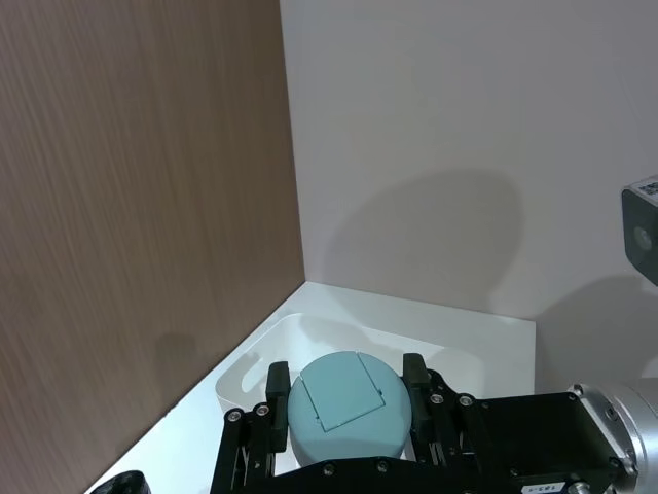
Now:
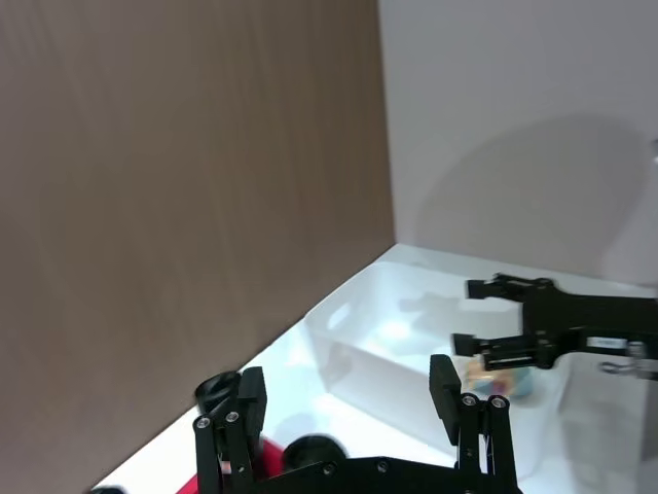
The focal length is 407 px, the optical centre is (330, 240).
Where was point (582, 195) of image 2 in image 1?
[473, 238]
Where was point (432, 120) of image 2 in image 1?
[338, 165]
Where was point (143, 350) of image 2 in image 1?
[16, 445]
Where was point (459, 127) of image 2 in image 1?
[363, 172]
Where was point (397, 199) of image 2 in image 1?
[305, 238]
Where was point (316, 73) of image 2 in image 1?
[220, 119]
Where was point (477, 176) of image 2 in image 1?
[381, 219]
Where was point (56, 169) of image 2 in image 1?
out of view
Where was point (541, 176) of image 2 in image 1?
[438, 221]
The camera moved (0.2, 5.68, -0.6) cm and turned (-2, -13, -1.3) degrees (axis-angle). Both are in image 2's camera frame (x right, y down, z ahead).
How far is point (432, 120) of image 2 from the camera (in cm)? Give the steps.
Match in image 1: (338, 165)
Lens distortion: small
Without the rotation = (338, 165) rotated by (2, 13, 1.3) degrees = (435, 149)
Disparity in y = 149 - 120 = 29 px
Pixels from centre = 149 - 240 = -91 px
Depth = (focal length * move down - pixels from centre * move ahead) / disparity = (407 * 5.68 - (-91) * (-0.6)) / 29 = (2311.76 - 54.6) / 29 = 2257.16 / 29 = 77.8 cm
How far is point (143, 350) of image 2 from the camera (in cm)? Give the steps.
Match in image 1: (16, 445)
Lens distortion: small
Without the rotation = (16, 445) rotated by (2, 13, 1.3) degrees = (143, 397)
Disparity in y = 397 - 350 = 47 px
Pixels from centre = 397 - 240 = 157 px
Depth = (focal length * move down - pixels from centre * move ahead) / disparity = (407 * 5.68 - 157 * (-0.6)) / 47 = (2311.76 - (-94.2)) / 47 = 2405.96 / 47 = 51.2 cm
